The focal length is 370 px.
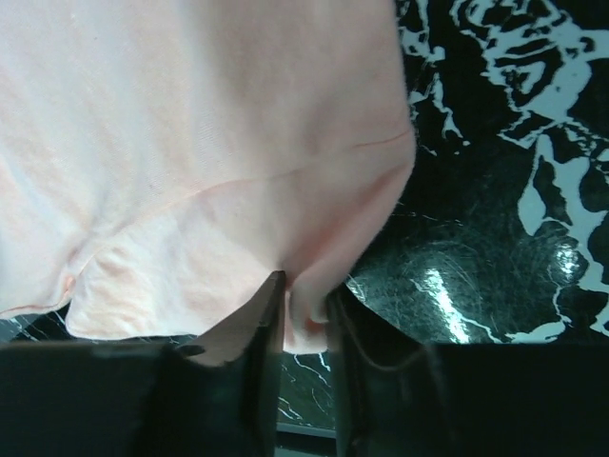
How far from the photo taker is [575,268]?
0.356ft

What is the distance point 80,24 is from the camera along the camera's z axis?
114 millimetres

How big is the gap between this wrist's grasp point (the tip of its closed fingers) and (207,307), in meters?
0.057

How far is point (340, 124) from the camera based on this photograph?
4.11 inches

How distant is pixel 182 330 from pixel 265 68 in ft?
0.492

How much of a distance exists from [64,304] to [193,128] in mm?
201

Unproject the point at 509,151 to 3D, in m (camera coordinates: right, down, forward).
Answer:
(0.052, -0.021, 0.095)

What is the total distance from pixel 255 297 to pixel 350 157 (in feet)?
0.167

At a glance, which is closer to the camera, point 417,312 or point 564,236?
point 564,236

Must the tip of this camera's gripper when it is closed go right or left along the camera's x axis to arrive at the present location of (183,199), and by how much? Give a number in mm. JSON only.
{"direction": "left", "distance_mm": 47}

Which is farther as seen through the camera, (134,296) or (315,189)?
(134,296)

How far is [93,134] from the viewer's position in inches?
5.57

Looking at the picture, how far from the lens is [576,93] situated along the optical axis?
82 mm

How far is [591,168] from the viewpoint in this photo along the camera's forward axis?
9.0 centimetres

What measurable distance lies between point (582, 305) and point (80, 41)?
17.9 cm

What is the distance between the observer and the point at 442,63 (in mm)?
88

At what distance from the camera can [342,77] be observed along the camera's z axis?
0.096 metres

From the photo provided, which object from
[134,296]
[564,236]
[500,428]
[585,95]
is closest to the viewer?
[500,428]

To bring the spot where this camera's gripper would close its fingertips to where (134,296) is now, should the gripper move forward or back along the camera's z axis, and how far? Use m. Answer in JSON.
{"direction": "forward", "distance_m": 0.045}

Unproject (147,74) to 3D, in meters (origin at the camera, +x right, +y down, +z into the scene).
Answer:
(-0.050, -0.050, 0.116)

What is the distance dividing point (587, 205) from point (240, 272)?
0.120m

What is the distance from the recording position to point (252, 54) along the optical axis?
100mm

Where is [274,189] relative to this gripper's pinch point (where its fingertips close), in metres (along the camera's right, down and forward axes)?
(-0.009, -0.034, -0.025)

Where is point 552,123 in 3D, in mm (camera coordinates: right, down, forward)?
(58, -26, 87)

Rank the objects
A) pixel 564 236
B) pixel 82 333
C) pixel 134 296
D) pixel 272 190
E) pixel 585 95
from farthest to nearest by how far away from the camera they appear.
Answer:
pixel 82 333, pixel 134 296, pixel 272 190, pixel 564 236, pixel 585 95

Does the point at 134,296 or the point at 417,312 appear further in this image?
the point at 134,296
